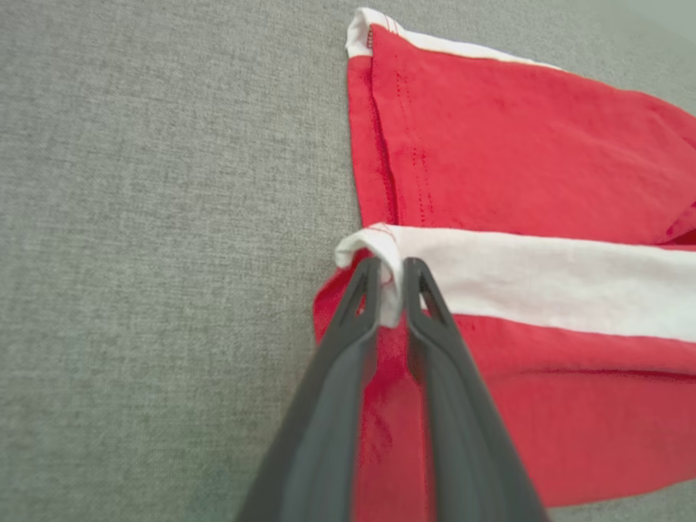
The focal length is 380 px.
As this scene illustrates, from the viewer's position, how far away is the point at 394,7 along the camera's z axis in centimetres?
19.3

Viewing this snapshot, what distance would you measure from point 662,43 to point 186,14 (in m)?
0.407

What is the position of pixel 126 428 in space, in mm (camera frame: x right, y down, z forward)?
(-57, 43, 102)

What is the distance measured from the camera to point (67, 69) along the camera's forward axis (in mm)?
128

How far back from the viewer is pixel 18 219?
10.9 cm

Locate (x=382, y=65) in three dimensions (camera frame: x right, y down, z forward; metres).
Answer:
(0.015, -0.084, 0.159)

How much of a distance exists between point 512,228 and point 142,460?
0.142 meters

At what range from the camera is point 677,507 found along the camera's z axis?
0.143 m

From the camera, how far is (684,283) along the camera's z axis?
131 millimetres

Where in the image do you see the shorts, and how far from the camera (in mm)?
(582, 161), 172 mm

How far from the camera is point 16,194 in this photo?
0.111 m

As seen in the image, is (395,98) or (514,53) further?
(514,53)

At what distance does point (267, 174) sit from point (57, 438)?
93 millimetres

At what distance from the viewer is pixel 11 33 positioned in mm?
128

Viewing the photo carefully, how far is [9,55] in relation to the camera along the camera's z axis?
0.410ft

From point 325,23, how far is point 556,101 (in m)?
0.124

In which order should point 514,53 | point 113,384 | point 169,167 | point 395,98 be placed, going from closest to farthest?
1. point 113,384
2. point 169,167
3. point 395,98
4. point 514,53
